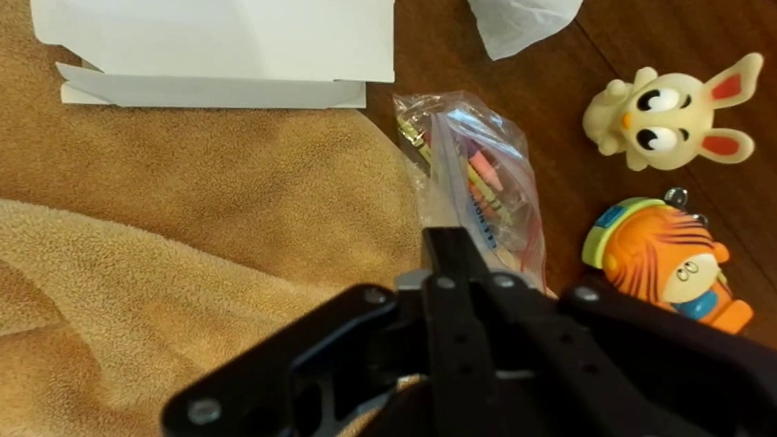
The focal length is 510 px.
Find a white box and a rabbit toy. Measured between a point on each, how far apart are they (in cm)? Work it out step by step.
White box: pixel (243, 33), depth ~ 28.6 cm
Rabbit toy: pixel (663, 119), depth ~ 30.5 cm
Gap across the image ~ 25.3 cm
Depth gap = 30.5 - 28.6 = 1.9 cm
Straight-line distance = sqrt(gap across the image**2 + depth gap**2) = sqrt(25.3**2 + 1.9**2) = 25.4 cm
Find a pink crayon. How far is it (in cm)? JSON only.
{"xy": [485, 171], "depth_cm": 35.5}
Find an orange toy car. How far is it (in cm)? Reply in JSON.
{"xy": [668, 263], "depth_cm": 37.3}
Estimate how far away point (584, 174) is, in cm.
39.8
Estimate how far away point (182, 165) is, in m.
0.33
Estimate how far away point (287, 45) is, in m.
0.29
